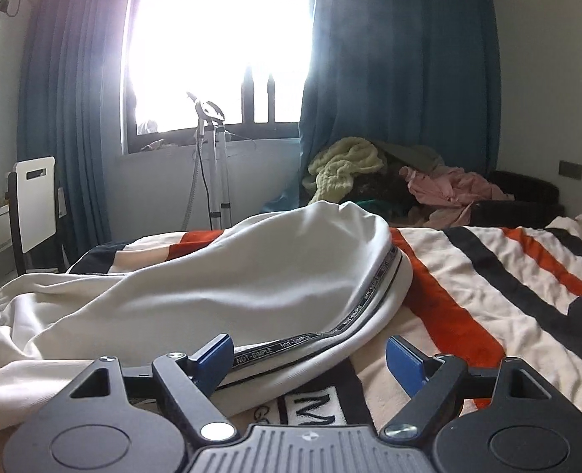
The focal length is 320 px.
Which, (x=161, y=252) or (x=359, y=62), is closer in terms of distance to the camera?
(x=161, y=252)

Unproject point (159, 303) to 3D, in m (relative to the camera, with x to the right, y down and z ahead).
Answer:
(-0.155, 0.075, 0.339)

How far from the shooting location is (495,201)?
119.9 cm

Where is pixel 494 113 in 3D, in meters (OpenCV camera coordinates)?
(1.424, -0.922, 1.773)

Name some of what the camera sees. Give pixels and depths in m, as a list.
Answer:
- striped bedspread (497,275): 0.538 m
- garment steamer stand (218,160): 1.676 m

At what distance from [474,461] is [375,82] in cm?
193.1

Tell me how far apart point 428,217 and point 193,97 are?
4.147 feet

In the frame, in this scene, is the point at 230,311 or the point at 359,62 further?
the point at 359,62

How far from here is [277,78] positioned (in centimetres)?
177.7

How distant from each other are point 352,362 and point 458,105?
2.048 m

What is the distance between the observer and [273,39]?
169.7 centimetres

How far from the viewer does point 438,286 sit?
502 mm

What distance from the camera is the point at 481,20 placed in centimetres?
156.0

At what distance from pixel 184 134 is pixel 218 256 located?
5.060ft

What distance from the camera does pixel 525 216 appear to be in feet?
3.738

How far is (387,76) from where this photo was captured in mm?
1642

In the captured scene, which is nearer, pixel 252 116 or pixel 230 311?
pixel 230 311

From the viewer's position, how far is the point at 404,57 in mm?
1618
